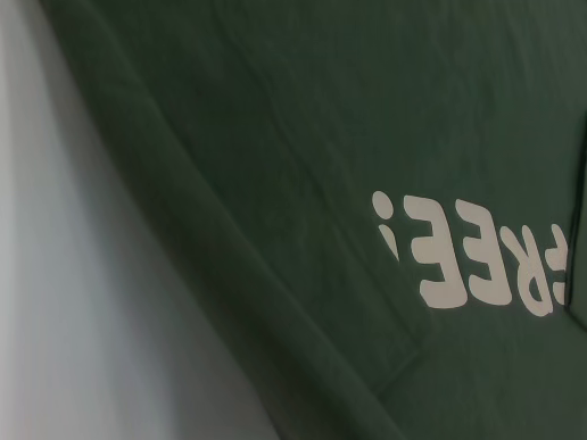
Tell which is farther away: the surface at x=7, y=307 or the surface at x=69, y=123.
Answer: the surface at x=69, y=123
What's the distance from my viewpoint to the surface at x=315, y=247? I need it in cm.
Answer: 26.7 cm
Estimate how far from the lens the surface at x=495, y=90 is. I need it in cm.
Answer: 41.3 cm
Estimate the camera's range to the surface at x=43, y=67. I need it in cm.
Answer: 21.3 cm
whether the surface at x=40, y=7 is farther from the viewer than the surface at x=460, y=374
Answer yes or no.
Answer: no
